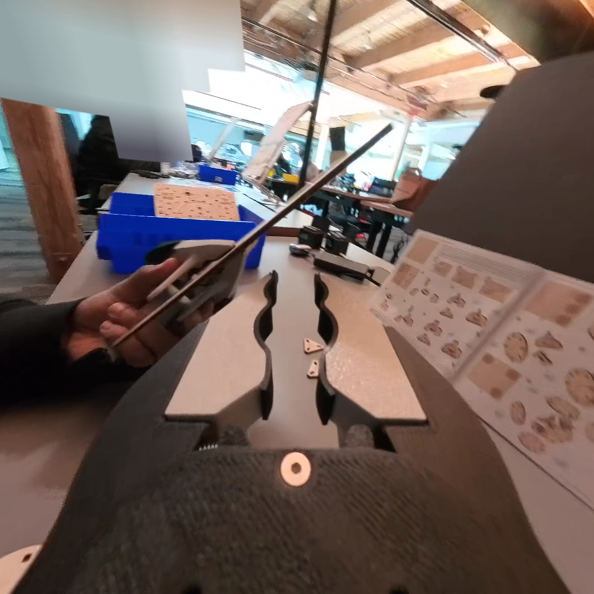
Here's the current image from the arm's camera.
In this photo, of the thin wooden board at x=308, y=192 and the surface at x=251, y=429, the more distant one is the surface at x=251, y=429.
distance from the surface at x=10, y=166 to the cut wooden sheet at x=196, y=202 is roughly 632.8 centimeters
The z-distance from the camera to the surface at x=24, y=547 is 13.9 centimeters.
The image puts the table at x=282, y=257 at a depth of 65.2 centimeters.
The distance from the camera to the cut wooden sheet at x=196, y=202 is 59.1 centimeters.
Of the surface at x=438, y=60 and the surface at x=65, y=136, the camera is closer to the surface at x=65, y=136.
